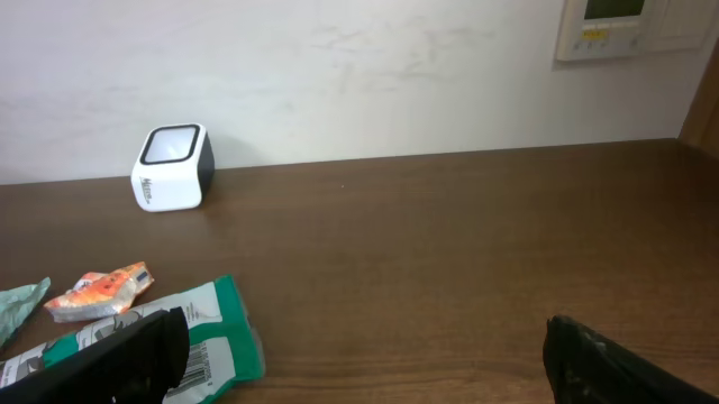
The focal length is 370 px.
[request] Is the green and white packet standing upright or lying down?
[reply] Lying down
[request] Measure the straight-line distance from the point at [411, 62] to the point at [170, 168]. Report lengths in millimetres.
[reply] Roughly 380 mm in a straight line.
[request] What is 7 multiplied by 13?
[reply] 91
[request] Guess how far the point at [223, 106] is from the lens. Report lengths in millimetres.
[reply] Somewhere near 580 mm.
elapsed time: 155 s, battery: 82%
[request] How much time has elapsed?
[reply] The elapsed time is 155 seconds.
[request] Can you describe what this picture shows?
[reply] A gripper's dark fingers reach in over a brown wooden surface with a few packets and a small white-and-black device near a white wall.
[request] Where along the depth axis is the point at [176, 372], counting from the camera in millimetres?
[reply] Estimated at 98 mm.
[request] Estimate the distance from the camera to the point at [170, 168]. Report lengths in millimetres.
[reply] About 494 mm from the camera.
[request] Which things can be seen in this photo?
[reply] There are a green and white packet, an orange packet, part of a pale green packet, a small white-and-black device, a brown wooden surface, a wall-mounted control unit and two dark gripper fingers.
